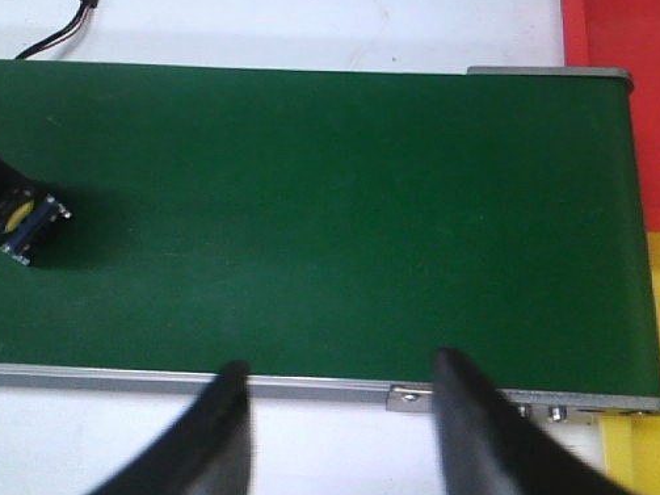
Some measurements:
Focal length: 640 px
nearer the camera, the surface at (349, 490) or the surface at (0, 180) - The surface at (0, 180).
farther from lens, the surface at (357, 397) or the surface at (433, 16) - The surface at (433, 16).
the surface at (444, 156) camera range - 29.5 cm.
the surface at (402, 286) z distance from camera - 27.6 cm.
